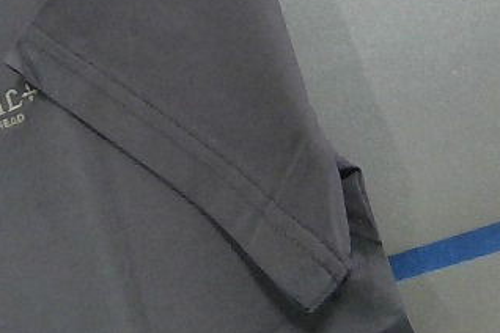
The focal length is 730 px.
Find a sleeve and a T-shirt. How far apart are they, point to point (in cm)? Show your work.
Sleeve: pixel (158, 40), depth ~ 31.1 cm
T-shirt: pixel (38, 244), depth ~ 31.2 cm
Offset across the image ~ 10.2 cm
Depth offset = 31.2 - 31.1 = 0.1 cm
Total distance = sqrt(offset across the image**2 + depth offset**2) = sqrt(10.2**2 + 0.1**2) = 10.2 cm
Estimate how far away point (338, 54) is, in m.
0.291
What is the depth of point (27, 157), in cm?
32.0
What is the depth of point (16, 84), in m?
0.326
